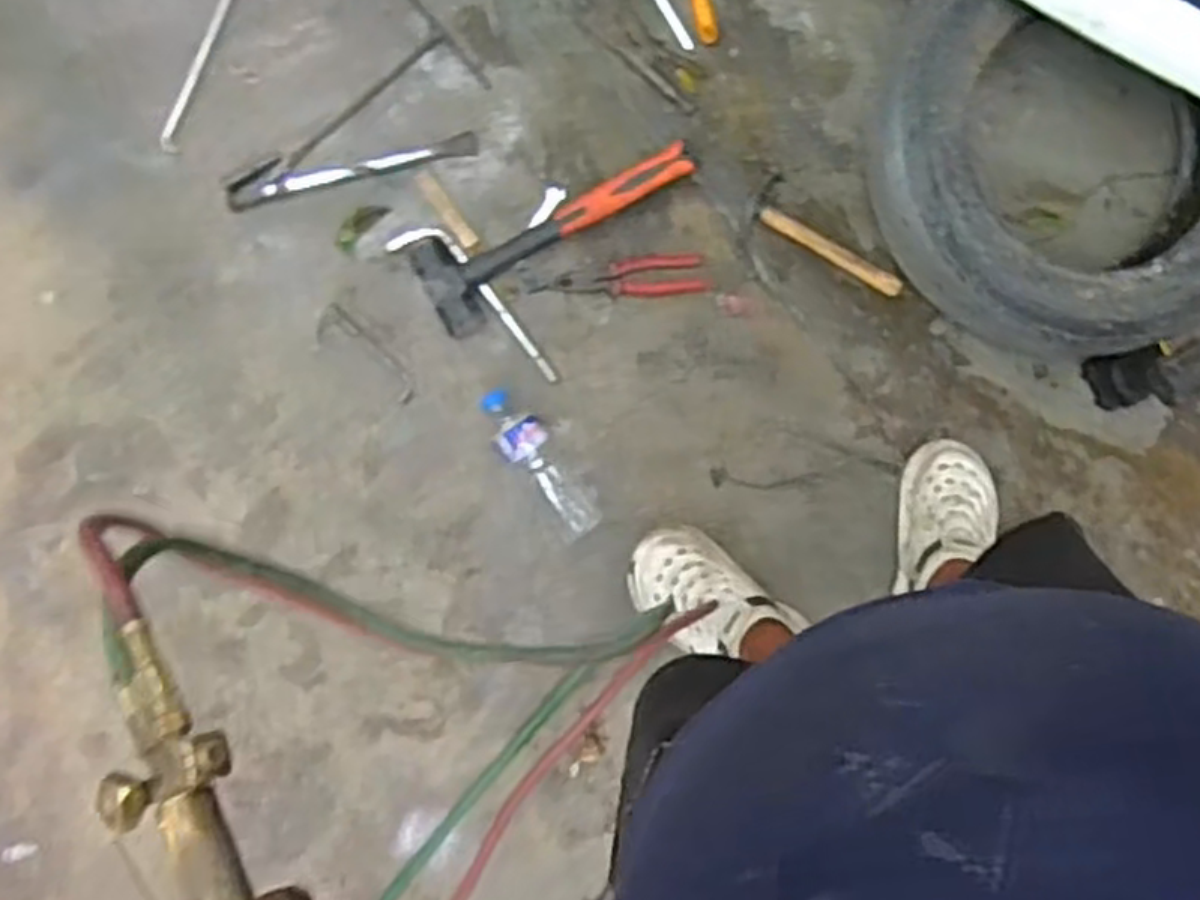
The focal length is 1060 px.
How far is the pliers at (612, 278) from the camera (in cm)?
139.9
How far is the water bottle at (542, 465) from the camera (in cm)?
135.2
